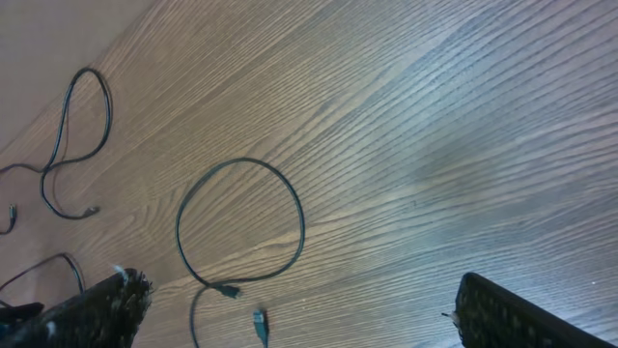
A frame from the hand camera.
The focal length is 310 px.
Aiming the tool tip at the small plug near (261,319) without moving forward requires 60 mm to the left and 272 mm down.
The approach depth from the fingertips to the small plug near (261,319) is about 219 mm.
